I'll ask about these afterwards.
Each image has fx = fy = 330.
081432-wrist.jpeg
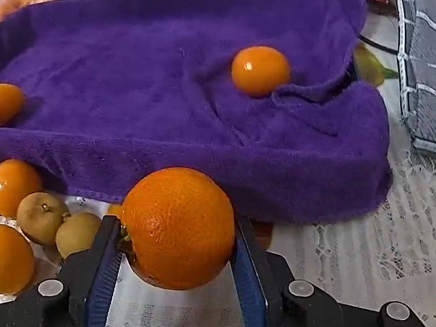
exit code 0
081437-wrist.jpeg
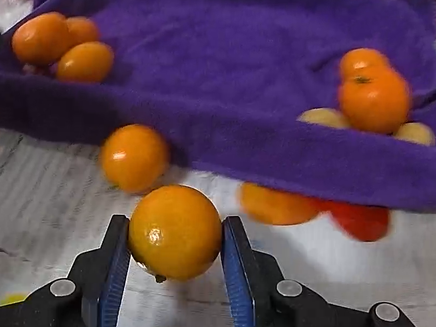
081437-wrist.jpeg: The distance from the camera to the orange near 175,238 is ten centimetres.
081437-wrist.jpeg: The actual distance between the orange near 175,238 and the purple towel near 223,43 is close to nineteen centimetres.
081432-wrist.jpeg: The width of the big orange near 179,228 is four centimetres.
